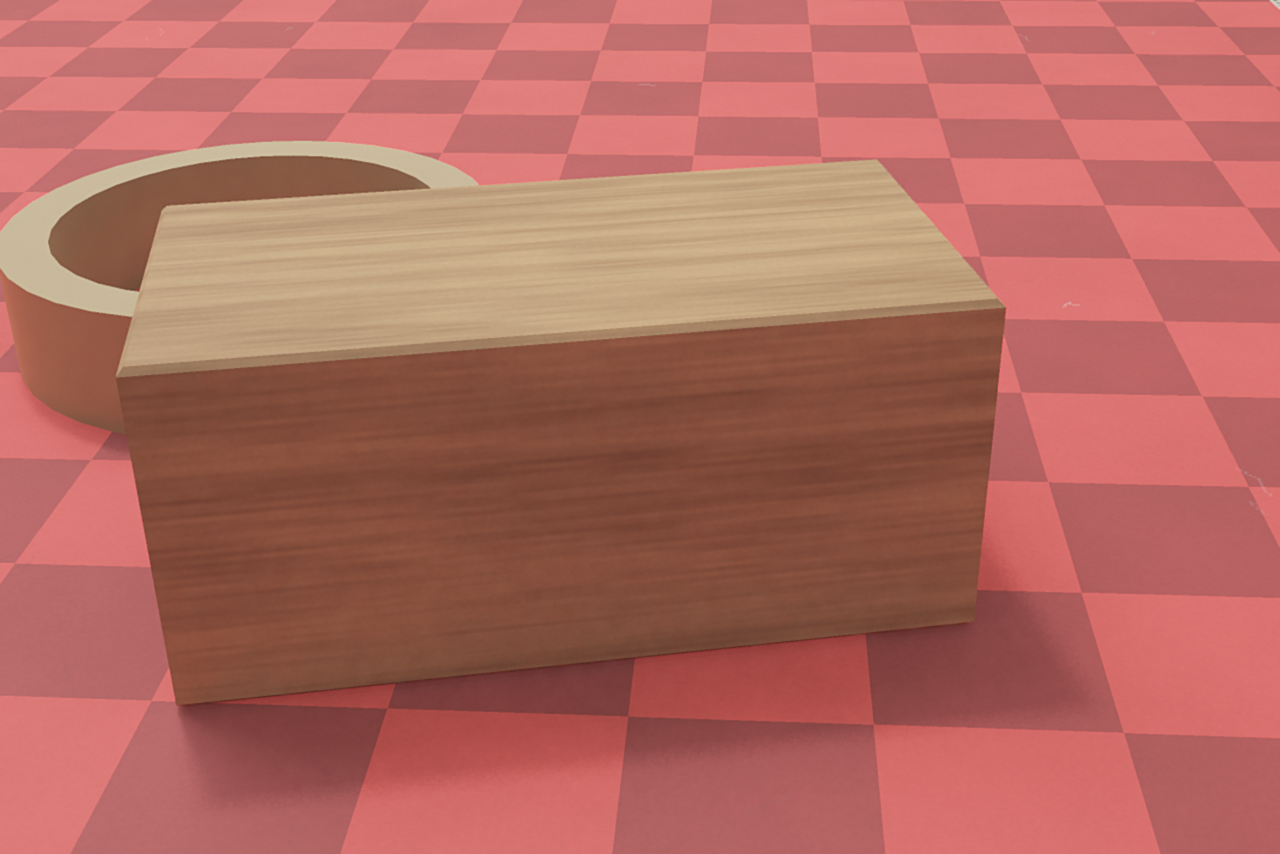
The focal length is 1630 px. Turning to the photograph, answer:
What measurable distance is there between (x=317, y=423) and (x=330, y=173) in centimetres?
16.2

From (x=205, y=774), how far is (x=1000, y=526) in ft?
0.424

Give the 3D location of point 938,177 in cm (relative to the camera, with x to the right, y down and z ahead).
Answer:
(7.5, -6.3, 41.0)

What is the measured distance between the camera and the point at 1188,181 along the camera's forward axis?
0.405 m

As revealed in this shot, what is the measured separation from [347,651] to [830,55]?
33.4cm

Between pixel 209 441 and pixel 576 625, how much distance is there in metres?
0.057

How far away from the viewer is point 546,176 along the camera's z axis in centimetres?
41.4

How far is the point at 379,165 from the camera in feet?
1.151

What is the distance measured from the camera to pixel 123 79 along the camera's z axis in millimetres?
494

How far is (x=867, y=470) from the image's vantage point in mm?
224

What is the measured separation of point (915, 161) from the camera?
1.379ft

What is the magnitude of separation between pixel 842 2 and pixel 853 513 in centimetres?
37.7

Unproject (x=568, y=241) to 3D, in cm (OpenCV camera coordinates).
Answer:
(-1.0, -2.7, 23.5)

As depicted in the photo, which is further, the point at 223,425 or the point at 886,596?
the point at 886,596

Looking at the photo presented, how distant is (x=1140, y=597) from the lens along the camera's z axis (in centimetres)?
24.6

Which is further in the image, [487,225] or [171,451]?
[487,225]

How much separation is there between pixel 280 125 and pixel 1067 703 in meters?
0.304

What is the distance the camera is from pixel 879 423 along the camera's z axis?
22.1 cm

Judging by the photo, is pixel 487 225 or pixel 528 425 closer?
pixel 528 425

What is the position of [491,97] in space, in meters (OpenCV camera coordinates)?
(-0.043, -0.096, 0.474)

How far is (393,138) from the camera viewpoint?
0.442 meters
